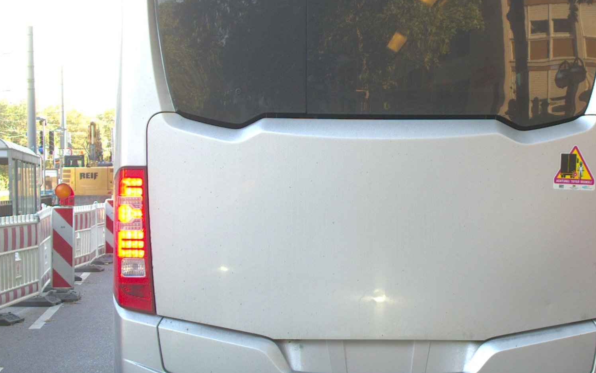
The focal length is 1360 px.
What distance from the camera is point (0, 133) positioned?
46188mm

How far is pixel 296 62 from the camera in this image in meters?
6.26

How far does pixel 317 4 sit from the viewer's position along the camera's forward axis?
6.30m

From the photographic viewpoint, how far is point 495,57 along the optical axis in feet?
20.7

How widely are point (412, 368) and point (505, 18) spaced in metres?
1.67

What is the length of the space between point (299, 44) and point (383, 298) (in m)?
1.22

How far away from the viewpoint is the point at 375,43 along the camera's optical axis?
247 inches

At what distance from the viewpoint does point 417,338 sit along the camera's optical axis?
20.6 ft

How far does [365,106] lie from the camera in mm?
6230

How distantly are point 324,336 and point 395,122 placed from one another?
40.7 inches

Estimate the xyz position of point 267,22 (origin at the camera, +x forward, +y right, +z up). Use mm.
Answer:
(6274, -140, 746)

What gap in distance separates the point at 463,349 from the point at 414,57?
1.36m

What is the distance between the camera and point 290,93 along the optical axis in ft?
20.6

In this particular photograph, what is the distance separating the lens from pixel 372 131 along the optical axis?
20.4ft

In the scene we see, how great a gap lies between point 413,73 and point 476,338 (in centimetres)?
125

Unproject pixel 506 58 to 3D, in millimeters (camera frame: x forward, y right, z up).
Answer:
(6396, 978, 595)

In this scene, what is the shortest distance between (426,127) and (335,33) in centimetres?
60

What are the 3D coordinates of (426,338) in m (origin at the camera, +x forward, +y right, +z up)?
(6.30, 0.60, -0.70)
